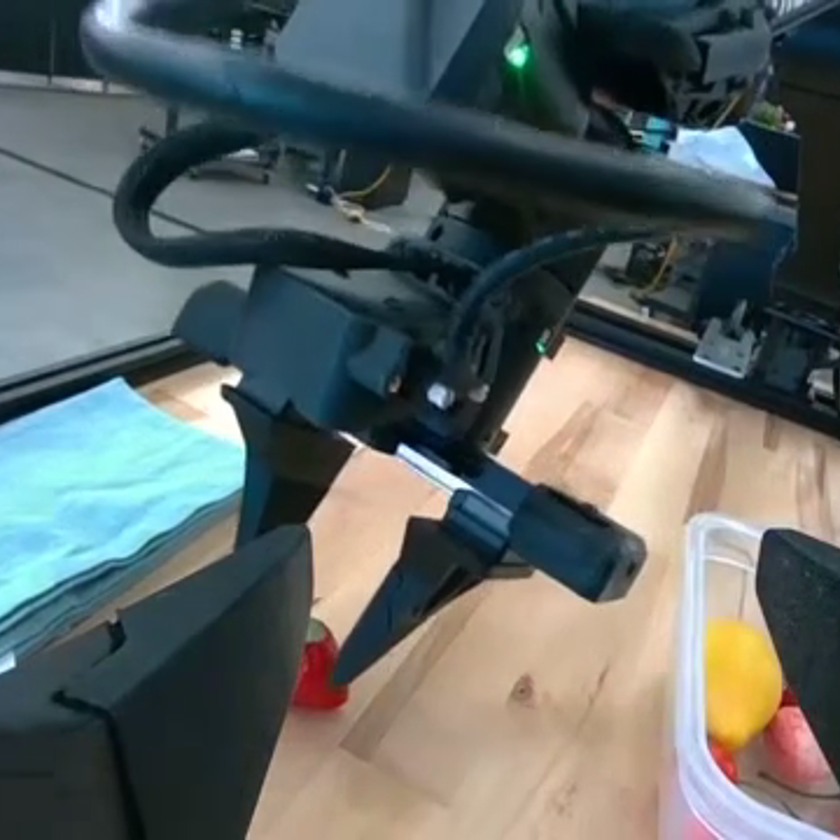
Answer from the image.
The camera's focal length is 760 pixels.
Going by the picture, should the fruit at <740, 680> be shifted left or right to make it more off-centre?
Right
Is less or more of the container at <715, 808> found on the photo's left half than on its right half?
Less
